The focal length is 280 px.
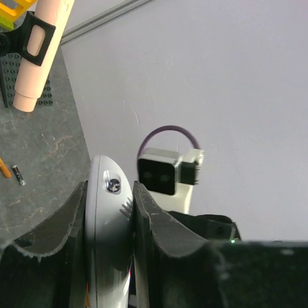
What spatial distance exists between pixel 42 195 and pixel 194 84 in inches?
21.82

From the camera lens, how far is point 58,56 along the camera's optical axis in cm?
84.9

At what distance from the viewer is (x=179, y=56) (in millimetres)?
874

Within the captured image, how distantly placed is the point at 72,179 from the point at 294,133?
61.3 cm

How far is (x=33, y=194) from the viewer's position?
53.2cm

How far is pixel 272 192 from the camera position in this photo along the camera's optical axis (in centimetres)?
80.9

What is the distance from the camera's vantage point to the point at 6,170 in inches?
18.37

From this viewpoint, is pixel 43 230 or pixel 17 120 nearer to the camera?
pixel 43 230

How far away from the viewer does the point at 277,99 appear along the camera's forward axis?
2.676 ft

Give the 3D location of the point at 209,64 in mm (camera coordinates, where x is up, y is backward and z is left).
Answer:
(268, -855, -162)

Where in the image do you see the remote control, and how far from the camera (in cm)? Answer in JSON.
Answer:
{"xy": [111, 218], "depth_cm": 11.2}

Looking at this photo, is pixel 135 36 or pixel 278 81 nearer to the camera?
pixel 278 81

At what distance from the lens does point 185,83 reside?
34.11 inches

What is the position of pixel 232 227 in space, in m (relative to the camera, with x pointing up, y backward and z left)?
(-0.063, -0.248, -0.066)

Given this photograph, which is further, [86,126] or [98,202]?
[86,126]

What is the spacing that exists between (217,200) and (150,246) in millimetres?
787

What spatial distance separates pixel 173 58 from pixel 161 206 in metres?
0.680

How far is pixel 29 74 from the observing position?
0.285 metres
